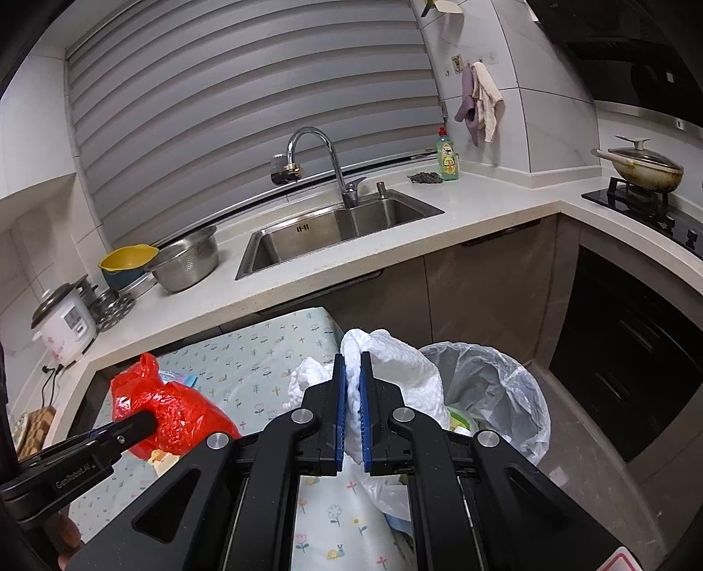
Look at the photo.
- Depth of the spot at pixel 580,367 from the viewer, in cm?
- About 73 centimetres from the camera.
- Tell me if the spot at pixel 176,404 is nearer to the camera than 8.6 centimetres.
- no
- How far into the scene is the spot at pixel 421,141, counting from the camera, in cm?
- The camera is 106 centimetres from the spot at pixel 421,141.
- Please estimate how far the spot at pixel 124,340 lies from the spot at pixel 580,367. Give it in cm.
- Straight line: 150 centimetres.
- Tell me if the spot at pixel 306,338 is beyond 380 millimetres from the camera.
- yes
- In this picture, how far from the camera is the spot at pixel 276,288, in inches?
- 22 inches.
